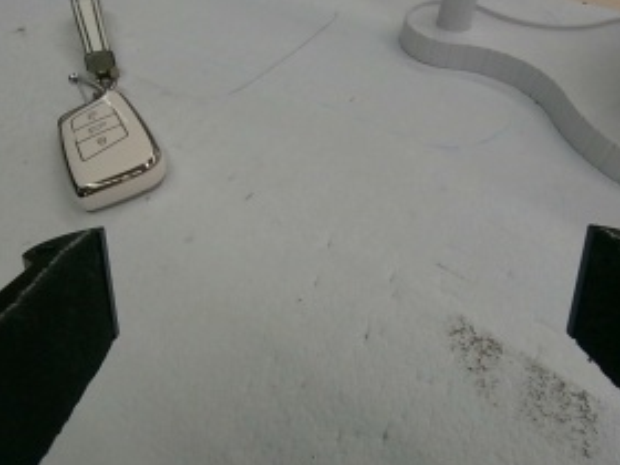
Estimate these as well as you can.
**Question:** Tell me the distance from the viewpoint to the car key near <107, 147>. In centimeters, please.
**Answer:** 20.5 centimeters.

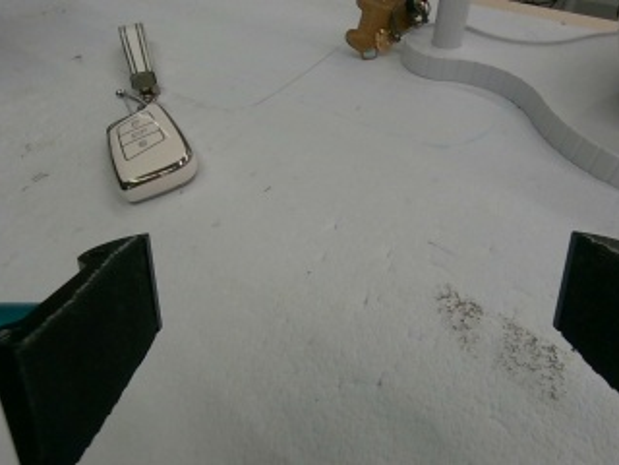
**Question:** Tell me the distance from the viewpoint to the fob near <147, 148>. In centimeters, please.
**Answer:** 21.5 centimeters.

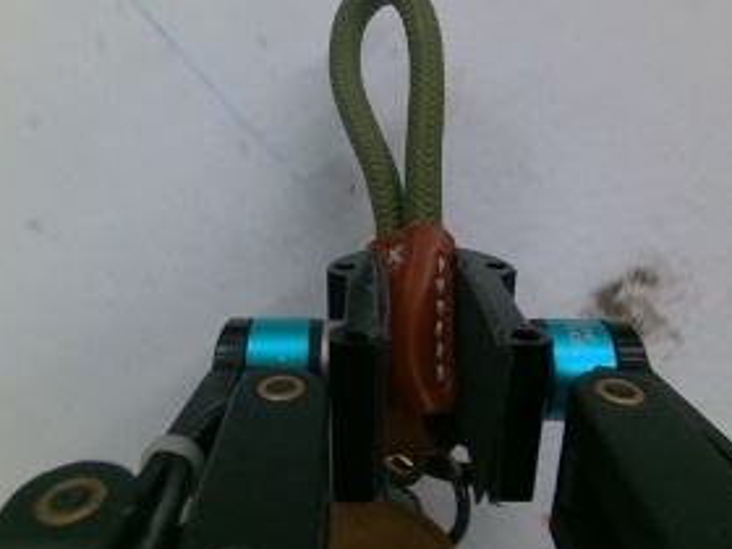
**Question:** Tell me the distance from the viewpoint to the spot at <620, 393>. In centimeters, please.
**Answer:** 7.3 centimeters.

